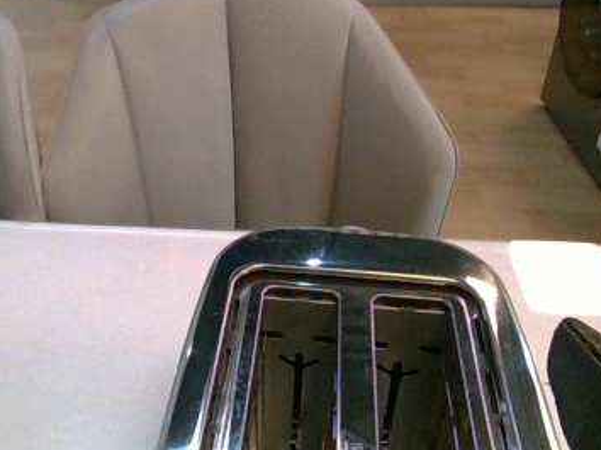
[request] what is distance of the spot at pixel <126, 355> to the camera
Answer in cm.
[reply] about 55.8 cm
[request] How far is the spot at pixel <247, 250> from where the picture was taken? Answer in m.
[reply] about 0.360 m
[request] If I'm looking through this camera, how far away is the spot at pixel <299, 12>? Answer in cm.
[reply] about 84.2 cm
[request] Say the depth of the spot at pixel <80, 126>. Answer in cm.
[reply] about 76.6 cm
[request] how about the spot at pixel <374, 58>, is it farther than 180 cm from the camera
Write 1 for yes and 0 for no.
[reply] 0
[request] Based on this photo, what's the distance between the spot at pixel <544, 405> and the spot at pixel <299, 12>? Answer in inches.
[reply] about 25.7 in
